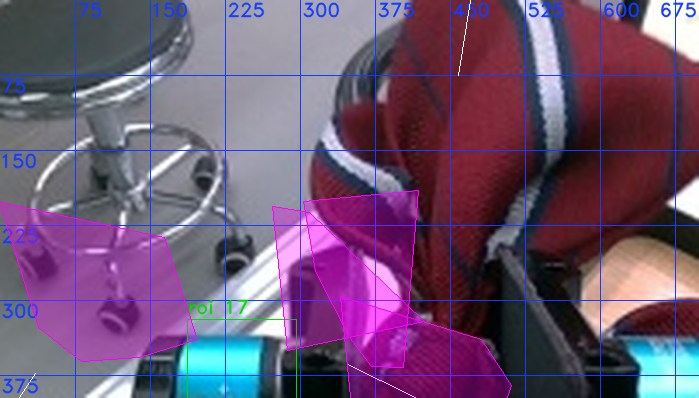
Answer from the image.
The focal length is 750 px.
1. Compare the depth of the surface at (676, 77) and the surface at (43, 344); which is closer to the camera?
surface at (676, 77)
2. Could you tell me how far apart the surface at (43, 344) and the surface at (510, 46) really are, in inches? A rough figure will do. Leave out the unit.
48
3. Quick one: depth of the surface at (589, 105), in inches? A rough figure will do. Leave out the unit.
4
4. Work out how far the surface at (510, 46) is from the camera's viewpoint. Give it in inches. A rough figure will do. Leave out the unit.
4
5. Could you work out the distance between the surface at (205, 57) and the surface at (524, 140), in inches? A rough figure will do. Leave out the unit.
69
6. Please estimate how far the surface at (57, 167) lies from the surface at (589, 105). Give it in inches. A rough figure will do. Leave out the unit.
53
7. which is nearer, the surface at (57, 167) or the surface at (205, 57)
surface at (57, 167)
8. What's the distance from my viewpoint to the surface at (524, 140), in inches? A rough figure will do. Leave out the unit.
4
